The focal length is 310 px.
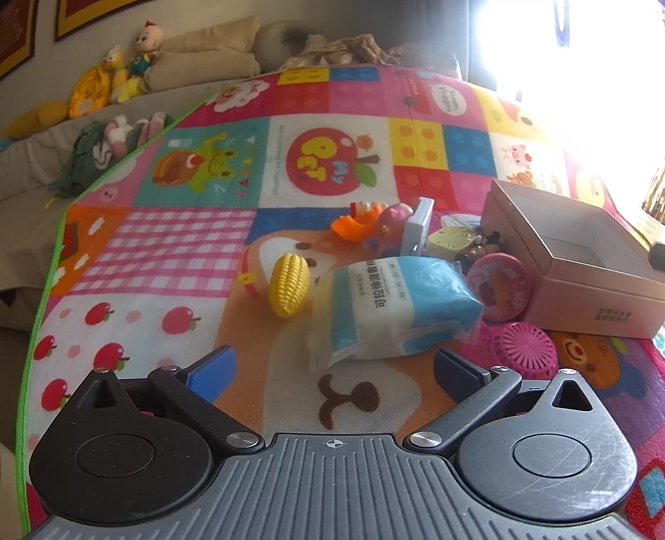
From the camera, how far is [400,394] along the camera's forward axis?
0.596 feet

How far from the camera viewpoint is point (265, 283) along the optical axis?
27.4 centimetres

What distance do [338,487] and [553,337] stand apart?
0.258 metres

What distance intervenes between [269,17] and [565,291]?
4.634ft

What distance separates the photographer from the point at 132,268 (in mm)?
284

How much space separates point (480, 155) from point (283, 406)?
0.525 metres

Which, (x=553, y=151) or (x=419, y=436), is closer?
(x=419, y=436)

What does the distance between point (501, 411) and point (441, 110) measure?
0.569 m

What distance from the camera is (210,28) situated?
92.4 cm

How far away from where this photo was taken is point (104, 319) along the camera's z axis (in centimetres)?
21.5

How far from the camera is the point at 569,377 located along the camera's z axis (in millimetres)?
74

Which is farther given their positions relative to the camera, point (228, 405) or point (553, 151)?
point (553, 151)

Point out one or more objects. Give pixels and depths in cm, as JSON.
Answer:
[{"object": "patchwork play mat", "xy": [166, 249], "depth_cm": 32.2}]

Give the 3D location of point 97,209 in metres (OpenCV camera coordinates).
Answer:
(-0.366, -0.100, 0.370)

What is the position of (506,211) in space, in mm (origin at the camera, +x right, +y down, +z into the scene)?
(186, -67, 292)

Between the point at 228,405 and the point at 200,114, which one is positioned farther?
the point at 200,114

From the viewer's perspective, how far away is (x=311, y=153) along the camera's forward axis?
465mm

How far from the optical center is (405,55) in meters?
0.724
